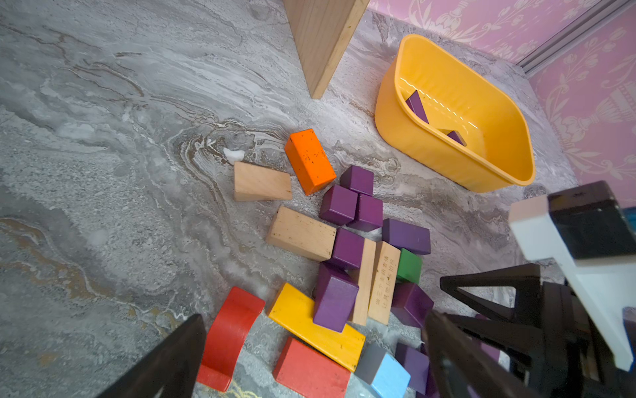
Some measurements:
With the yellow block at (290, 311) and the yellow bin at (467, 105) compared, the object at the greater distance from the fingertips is the yellow bin.
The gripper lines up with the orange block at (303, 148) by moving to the left.
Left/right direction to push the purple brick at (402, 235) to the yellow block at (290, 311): left.
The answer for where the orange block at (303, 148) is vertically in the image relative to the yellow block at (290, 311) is up.
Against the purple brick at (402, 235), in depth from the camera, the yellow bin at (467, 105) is farther.
